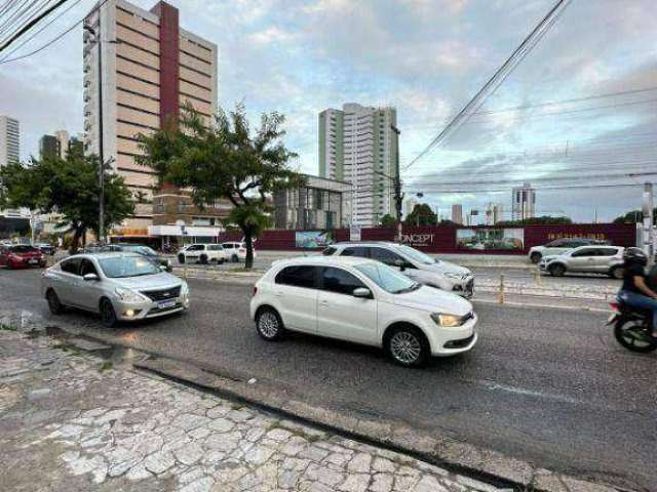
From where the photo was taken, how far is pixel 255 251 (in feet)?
140

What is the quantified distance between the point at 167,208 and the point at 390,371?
70.6m

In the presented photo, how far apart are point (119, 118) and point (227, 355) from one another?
276 feet

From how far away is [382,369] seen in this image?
4.91m

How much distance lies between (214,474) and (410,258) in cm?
769

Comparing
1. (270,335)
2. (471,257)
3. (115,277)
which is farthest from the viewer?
(471,257)

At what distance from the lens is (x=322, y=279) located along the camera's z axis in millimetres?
5734

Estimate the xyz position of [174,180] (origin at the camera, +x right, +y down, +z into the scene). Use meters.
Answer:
(-8.32, -3.51, 19.41)

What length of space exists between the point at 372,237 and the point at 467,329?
30388mm

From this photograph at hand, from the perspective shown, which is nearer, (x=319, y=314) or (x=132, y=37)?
(x=319, y=314)

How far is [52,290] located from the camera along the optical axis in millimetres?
9133

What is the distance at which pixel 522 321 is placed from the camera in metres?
7.59

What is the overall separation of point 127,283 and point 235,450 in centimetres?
584

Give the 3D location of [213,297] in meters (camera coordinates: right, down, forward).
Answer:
(-3.56, 1.60, 11.12)

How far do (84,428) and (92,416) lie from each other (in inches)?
10.1

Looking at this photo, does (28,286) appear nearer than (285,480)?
No

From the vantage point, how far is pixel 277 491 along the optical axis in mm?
2527

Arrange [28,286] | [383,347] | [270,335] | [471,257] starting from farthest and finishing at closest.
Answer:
[471,257]
[28,286]
[270,335]
[383,347]

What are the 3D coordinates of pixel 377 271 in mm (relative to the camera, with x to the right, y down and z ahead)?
(781, 403, 5777)

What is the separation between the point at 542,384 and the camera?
442 centimetres

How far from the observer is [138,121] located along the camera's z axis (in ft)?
251

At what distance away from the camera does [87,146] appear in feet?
251

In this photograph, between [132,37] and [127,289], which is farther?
[132,37]
